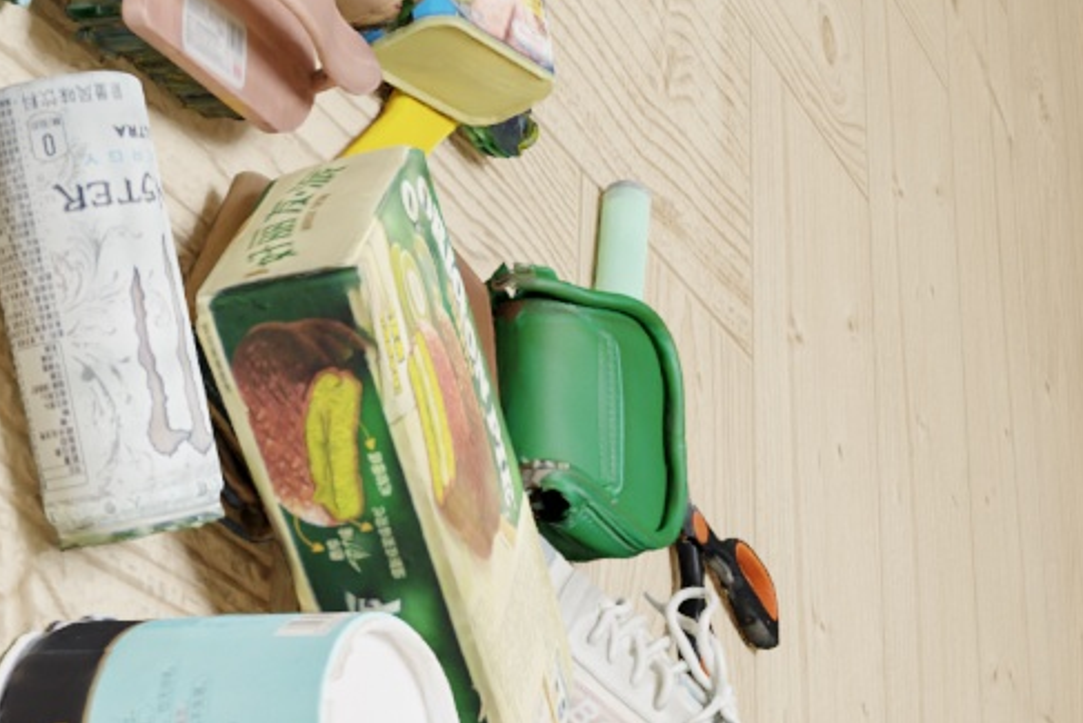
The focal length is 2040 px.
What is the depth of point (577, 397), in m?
0.923
